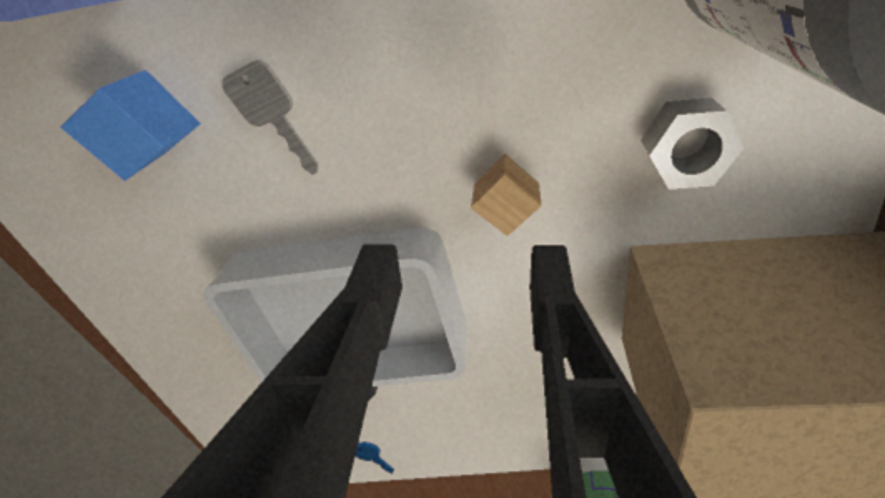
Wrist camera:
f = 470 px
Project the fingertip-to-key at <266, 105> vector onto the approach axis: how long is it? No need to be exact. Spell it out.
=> nine centimetres
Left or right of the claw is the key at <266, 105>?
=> left
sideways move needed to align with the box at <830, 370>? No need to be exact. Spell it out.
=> right: thirteen centimetres
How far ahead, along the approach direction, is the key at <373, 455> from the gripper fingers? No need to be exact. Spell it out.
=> eight centimetres
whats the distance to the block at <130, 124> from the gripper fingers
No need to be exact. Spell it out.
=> fifteen centimetres
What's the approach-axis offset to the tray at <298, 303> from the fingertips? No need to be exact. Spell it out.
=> nine centimetres
